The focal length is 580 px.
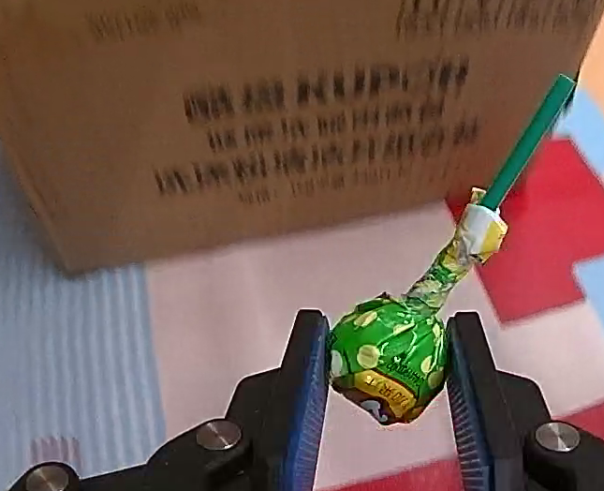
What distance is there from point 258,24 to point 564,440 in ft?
0.459

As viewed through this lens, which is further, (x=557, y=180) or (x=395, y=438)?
(x=557, y=180)

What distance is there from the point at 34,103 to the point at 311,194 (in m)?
0.120

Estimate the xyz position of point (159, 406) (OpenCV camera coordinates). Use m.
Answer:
(-0.057, 0.064, 0.218)

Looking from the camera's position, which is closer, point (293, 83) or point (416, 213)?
point (293, 83)

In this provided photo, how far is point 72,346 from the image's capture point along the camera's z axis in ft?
0.758

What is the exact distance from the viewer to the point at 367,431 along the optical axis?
213mm

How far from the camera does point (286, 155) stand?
0.216m

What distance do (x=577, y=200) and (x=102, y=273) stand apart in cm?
24.1

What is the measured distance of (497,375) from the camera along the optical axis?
100 mm

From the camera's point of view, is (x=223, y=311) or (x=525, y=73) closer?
(x=525, y=73)

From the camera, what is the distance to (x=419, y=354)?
0.371 ft

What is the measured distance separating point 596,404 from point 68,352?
223 mm

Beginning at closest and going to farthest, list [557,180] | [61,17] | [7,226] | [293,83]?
1. [61,17]
2. [293,83]
3. [7,226]
4. [557,180]

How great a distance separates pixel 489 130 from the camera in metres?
0.234

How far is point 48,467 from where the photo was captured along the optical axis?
0.079 m

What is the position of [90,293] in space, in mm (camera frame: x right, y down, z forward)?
(-95, 23, 246)

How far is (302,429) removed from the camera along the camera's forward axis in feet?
0.300

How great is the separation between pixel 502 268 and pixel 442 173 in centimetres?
5.3

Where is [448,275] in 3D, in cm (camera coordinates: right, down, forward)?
(3.2, 0.7, 12.4)

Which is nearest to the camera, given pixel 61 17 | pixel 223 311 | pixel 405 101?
pixel 61 17

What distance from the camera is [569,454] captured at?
0.074 meters

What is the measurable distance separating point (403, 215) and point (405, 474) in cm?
12.4
